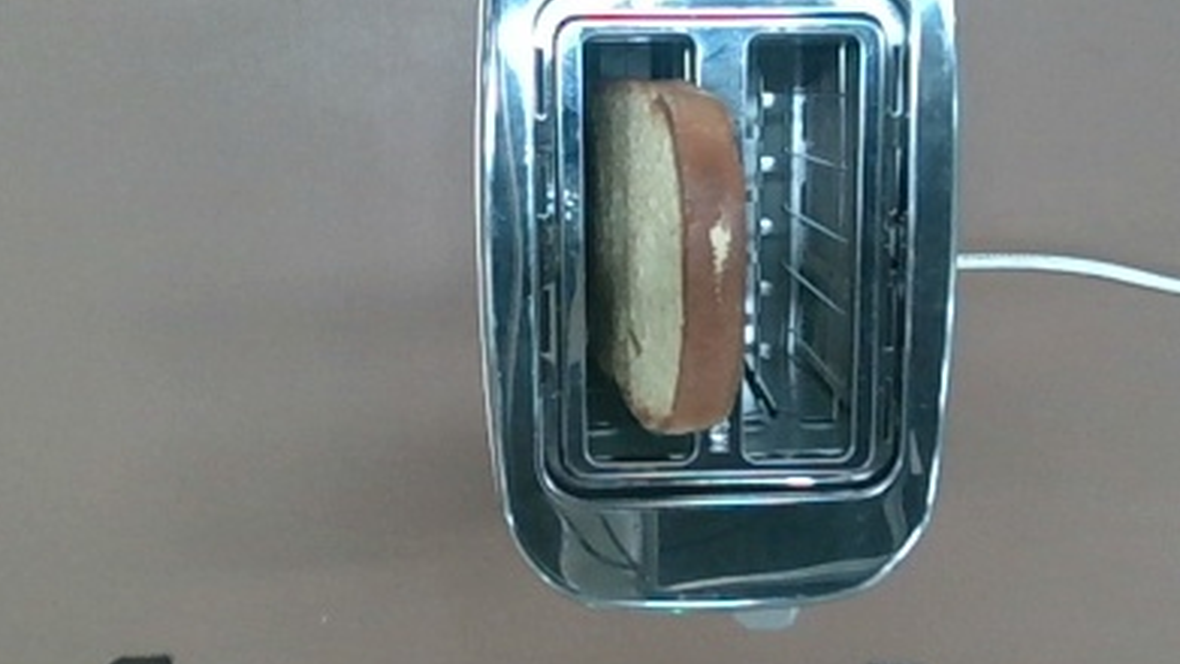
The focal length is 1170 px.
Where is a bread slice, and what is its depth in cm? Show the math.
Position in the image: (668, 173)
Opposite edges: (668, 83), (668, 433)
Span in pixels = 433 - 83 = 350 px
Actual span ≈ 10.2 cm
Depth = focal length * actual span / span in pixels = 1170 * 10.2 / 350 = 34.1 cm
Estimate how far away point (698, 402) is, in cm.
33.8
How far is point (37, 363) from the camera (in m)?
0.56
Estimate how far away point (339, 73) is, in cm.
54.3
